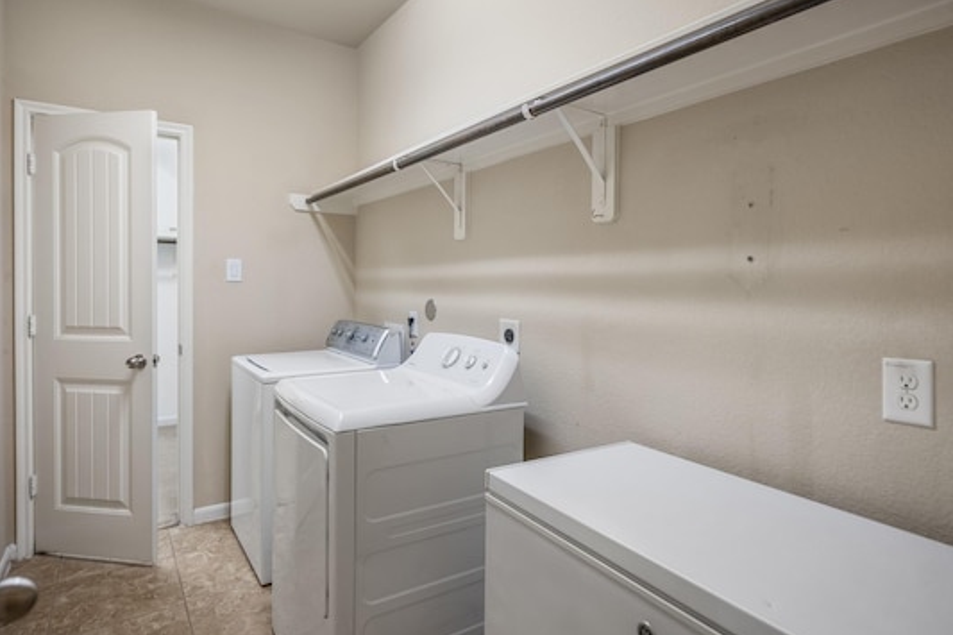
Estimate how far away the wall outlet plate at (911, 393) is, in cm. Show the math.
Endpoints: (908, 358), (909, 425)
Real size ≈ 12.3 cm
Size in the image = √((909 − 908)² + (425 − 358)²) = 67 px
Focal length ≈ 530 px
Distance from the camera = focal length × real size / size in the image = 530 × 12.3 / 67 = 97.3 cm
